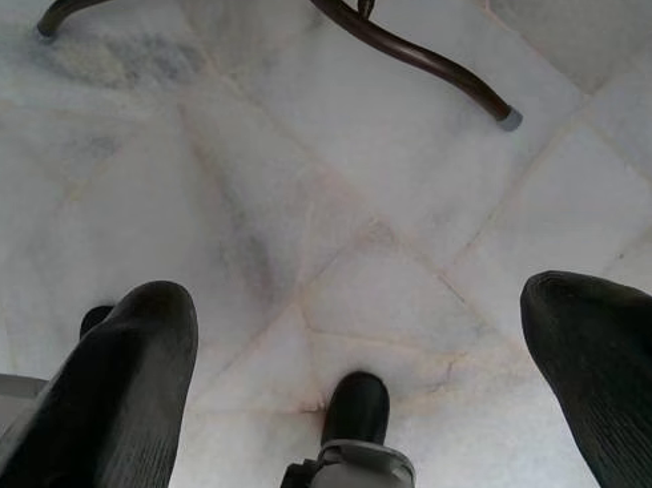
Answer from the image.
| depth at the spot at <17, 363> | 0.667 m |
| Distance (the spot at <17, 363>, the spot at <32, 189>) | 0.229 m |
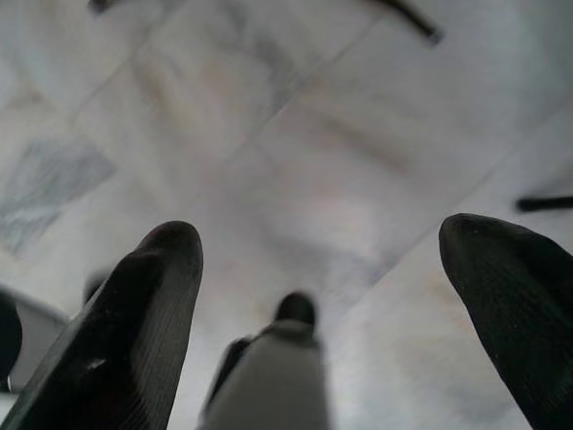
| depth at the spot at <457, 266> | 0.095 m |
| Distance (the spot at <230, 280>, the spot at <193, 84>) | 0.355 m |
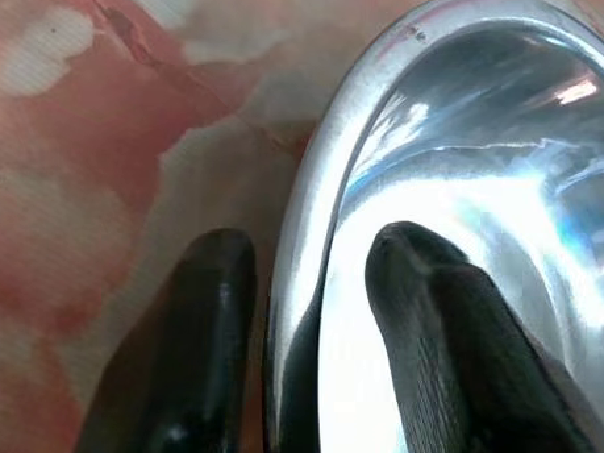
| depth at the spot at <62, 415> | 0.096 m |
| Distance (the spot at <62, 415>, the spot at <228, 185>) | 0.060 m |
